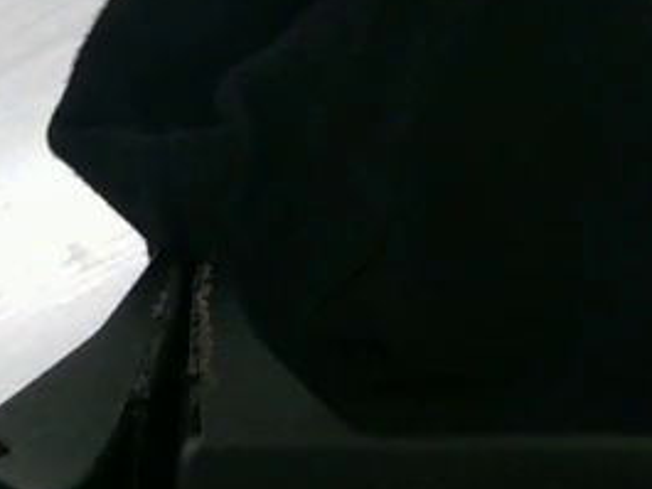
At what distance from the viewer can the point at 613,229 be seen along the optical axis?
14.23 inches

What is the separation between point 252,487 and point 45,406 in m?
0.06

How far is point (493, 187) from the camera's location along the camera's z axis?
355mm

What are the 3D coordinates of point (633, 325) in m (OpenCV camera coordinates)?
(0.111, 0.029, 0.368)

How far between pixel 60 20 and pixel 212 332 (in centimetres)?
28.2

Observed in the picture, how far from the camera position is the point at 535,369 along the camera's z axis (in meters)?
0.37

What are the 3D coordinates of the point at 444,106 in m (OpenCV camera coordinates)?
(0.042, -0.050, 0.350)

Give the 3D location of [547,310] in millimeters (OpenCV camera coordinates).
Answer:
(80, 23, 365)

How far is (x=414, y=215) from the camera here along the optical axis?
0.36 meters

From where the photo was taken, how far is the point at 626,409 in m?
0.37

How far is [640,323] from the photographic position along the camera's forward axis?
0.37 metres

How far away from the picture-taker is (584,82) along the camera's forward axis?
352mm

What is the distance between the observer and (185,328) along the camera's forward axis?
4.40 inches

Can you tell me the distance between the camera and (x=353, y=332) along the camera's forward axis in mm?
366
